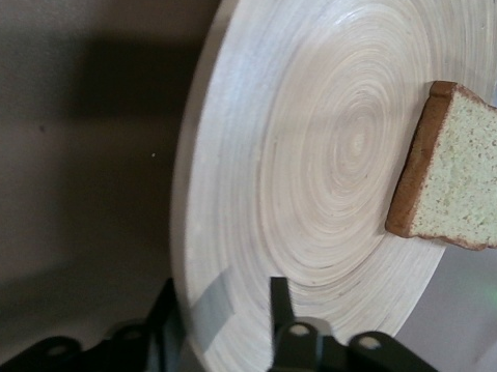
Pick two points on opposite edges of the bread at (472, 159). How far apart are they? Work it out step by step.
Physical size ≈ 10.3 cm
Endpoints: (445, 240), (491, 106)
Size in the image = √((491 − 445)² + (240 − 106)²) = 142 px
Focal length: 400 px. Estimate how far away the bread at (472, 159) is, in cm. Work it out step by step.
Depth = focal length × physical size / size in the image = 400 × 10.3 / 142 = 29.0 cm
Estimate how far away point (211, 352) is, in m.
0.148
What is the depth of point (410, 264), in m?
0.302
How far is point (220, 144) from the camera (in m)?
0.142
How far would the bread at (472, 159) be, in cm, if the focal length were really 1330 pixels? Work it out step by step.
Depth = focal length × physical size / size in the image = 1330 × 10.3 / 142 = 96.5 cm
